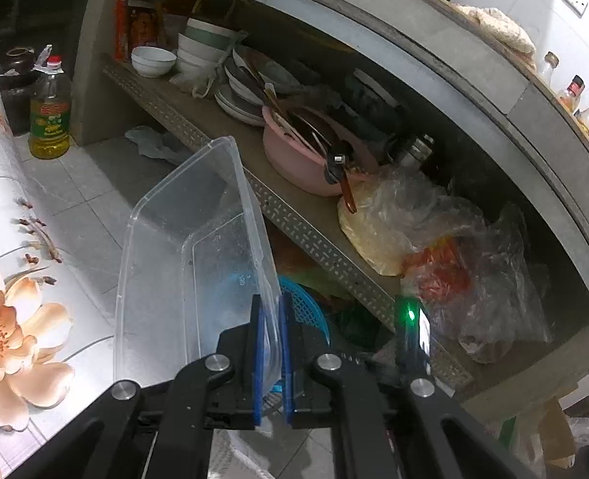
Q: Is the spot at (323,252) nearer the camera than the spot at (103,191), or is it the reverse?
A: spot at (323,252)
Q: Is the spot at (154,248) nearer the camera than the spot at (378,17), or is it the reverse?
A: spot at (154,248)
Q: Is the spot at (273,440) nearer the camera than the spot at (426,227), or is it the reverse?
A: spot at (426,227)
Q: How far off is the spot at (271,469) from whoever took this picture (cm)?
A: 51.3
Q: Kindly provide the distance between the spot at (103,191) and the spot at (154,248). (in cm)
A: 72.1
